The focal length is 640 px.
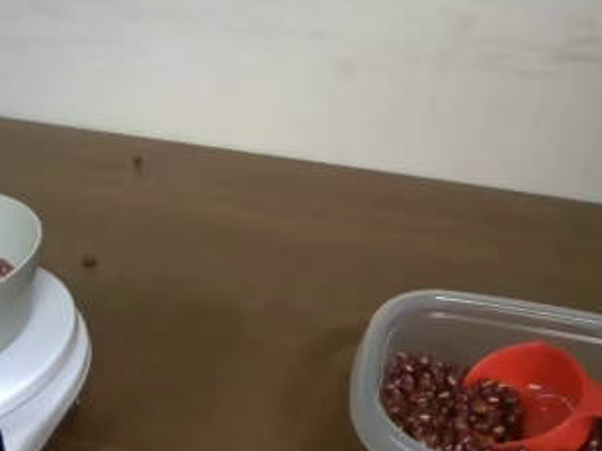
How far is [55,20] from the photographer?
62.7 centimetres

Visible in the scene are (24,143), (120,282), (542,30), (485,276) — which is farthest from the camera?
(24,143)

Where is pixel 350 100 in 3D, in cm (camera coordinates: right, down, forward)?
(4.8, -11.8, 59.7)

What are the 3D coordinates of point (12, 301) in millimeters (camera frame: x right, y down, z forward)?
(-133, 35, 297)

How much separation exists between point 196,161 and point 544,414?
1.388 feet

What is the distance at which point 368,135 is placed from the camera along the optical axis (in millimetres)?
609

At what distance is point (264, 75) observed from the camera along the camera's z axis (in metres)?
0.606

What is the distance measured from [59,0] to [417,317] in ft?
1.632

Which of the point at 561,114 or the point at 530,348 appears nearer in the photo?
the point at 530,348

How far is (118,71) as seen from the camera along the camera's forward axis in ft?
2.089

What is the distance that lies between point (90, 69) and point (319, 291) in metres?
0.366

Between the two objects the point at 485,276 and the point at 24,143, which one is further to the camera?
the point at 24,143

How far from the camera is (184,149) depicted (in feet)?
2.101

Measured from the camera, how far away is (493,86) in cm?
56.1

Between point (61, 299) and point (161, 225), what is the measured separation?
0.161m

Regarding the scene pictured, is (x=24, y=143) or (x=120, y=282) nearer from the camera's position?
(x=120, y=282)

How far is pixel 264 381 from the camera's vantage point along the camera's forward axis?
0.353m

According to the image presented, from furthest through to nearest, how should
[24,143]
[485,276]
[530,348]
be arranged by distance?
[24,143], [485,276], [530,348]

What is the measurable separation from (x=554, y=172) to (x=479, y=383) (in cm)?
34.6

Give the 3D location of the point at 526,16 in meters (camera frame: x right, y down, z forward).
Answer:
(0.190, -0.176, 0.527)

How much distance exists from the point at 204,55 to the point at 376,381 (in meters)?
0.438

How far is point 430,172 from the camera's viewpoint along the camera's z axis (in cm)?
61.2

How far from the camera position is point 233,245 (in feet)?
1.582
